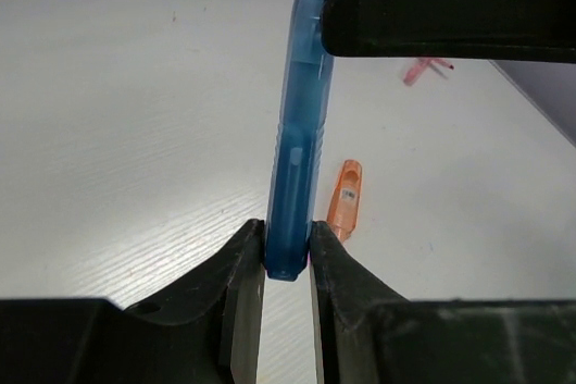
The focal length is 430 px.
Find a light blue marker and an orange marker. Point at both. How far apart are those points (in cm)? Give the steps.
Light blue marker: at (309, 62), depth ≈ 11.5 cm
Orange marker: at (342, 211), depth ≈ 39.3 cm
Gap across the image ≈ 6.8 cm
Depth gap = 39.3 − 11.5 = 27.8 cm
Total distance = √(gap across the image² + depth gap²) = √(6.8² + 27.8²) = 28.6 cm
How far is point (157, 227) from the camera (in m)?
0.332
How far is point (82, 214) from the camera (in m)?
0.316
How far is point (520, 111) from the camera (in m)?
0.624
